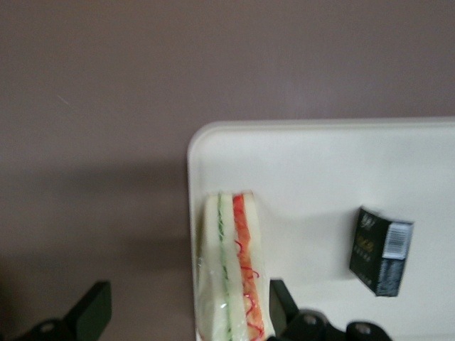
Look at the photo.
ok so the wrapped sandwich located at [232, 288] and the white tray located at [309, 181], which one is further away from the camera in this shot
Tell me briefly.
The white tray is deeper.
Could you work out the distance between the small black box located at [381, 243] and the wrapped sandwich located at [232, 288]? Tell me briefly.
Straight line: 139 millimeters.
